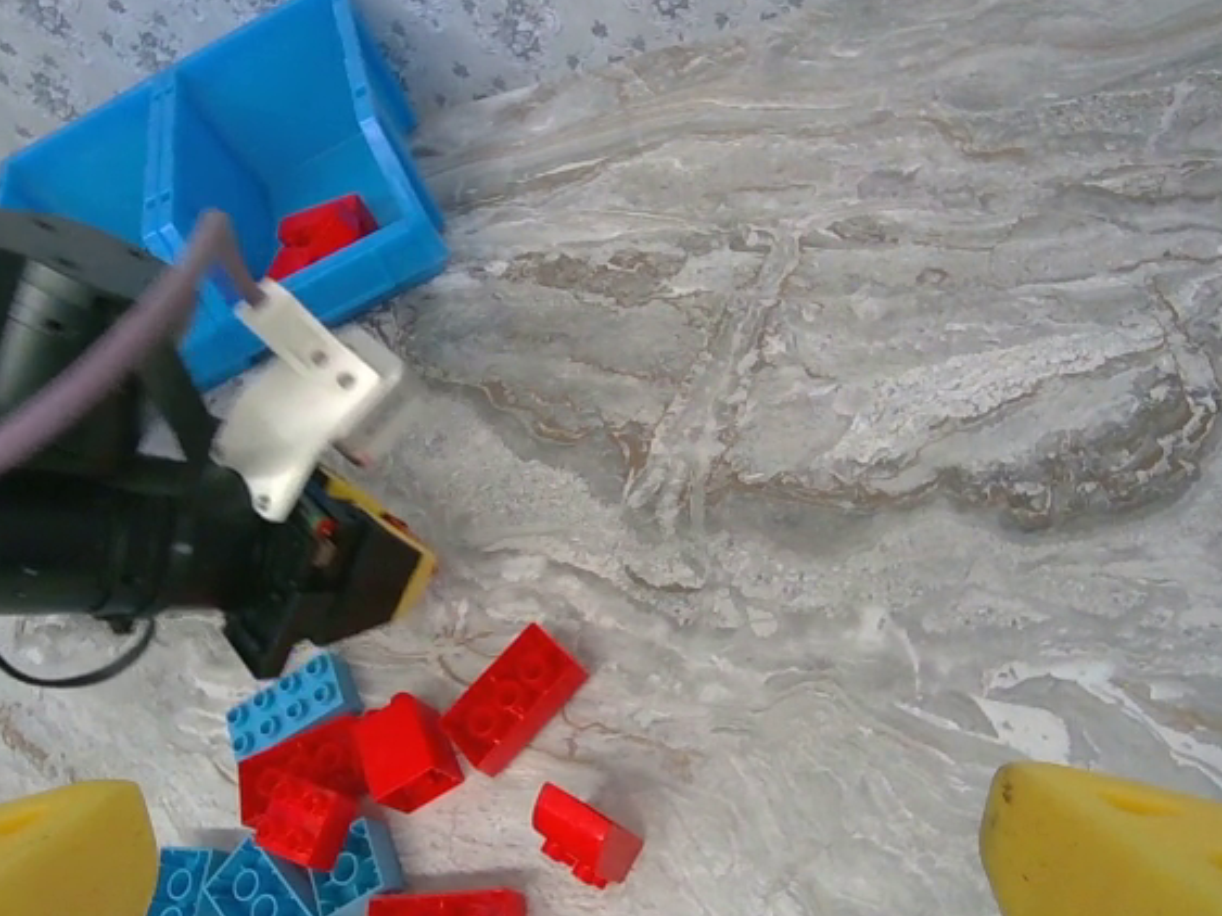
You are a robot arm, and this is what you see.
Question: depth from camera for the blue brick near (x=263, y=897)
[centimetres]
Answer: 37.2

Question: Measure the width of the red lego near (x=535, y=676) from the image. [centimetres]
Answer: 3.6

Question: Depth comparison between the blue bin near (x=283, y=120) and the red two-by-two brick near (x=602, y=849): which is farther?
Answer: blue bin

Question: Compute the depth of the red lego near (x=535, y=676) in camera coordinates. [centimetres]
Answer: 38.6

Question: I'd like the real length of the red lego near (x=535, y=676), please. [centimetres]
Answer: 6.2

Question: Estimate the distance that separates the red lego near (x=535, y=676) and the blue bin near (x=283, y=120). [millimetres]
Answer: 516

